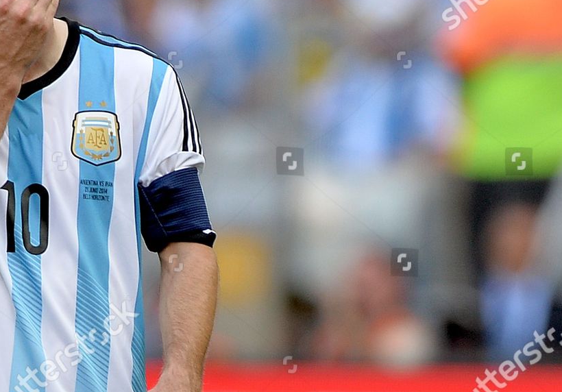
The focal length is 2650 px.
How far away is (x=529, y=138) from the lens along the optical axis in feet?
41.7

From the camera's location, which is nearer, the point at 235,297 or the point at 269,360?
the point at 269,360

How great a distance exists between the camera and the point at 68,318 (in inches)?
212

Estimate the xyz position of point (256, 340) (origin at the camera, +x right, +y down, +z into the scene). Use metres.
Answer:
(-0.11, 0.67, 12.17)

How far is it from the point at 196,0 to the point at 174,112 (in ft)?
26.0

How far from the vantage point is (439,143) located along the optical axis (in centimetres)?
1295

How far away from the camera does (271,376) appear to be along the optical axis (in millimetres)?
9798

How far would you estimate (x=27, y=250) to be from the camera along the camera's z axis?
540 cm

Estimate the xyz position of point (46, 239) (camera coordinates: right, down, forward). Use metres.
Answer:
(-0.48, 0.09, 5.43)

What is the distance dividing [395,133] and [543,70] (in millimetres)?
784

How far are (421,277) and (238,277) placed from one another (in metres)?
0.84

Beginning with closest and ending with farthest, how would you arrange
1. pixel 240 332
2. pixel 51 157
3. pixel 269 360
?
pixel 51 157 < pixel 269 360 < pixel 240 332

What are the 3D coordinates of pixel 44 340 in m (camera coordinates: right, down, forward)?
(-0.48, 0.29, 5.35)

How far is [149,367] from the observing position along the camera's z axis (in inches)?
397

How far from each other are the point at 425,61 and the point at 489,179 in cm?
90

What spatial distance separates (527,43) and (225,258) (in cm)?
197

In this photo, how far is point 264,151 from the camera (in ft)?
40.4

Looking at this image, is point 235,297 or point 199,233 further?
point 235,297

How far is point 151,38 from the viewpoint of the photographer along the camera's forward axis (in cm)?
1360

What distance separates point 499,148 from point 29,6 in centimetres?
775

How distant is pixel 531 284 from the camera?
1229cm

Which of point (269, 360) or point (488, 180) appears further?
point (488, 180)

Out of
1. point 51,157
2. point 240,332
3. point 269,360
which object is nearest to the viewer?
point 51,157
